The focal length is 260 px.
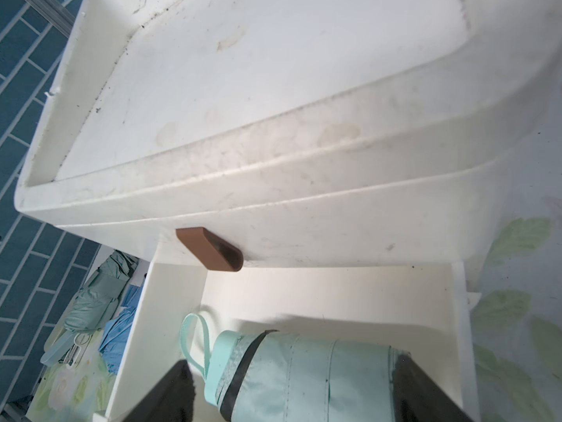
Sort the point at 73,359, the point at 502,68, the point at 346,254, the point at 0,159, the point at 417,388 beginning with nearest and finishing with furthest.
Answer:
the point at 502,68 → the point at 417,388 → the point at 346,254 → the point at 73,359 → the point at 0,159

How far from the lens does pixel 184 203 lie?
0.108m

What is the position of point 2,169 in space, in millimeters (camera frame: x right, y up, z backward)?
(-552, 77, -535)

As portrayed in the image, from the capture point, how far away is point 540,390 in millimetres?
199

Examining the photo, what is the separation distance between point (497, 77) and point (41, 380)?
0.831m

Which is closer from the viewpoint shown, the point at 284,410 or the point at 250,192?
the point at 250,192

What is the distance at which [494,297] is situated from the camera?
0.236 metres

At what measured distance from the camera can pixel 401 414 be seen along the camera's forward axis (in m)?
0.085

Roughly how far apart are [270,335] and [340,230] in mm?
129

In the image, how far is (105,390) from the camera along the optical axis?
41.8cm

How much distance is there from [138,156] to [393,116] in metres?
0.124

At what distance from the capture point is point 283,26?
0.120 meters

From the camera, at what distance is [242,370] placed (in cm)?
19.4

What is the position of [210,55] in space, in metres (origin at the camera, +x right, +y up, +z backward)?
(-0.038, 0.078, -0.144)

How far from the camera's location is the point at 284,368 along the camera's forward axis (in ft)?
0.596

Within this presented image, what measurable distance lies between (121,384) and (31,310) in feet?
1.779

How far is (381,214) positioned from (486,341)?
0.222 metres

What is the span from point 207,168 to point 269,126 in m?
0.025

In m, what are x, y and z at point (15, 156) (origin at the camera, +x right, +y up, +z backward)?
(-0.542, 0.104, -0.551)

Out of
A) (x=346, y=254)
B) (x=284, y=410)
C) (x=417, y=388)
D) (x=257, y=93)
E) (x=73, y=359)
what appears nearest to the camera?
(x=417, y=388)

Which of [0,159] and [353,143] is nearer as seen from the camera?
[353,143]

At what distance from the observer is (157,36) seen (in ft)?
0.676

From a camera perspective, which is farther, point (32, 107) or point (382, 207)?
point (32, 107)
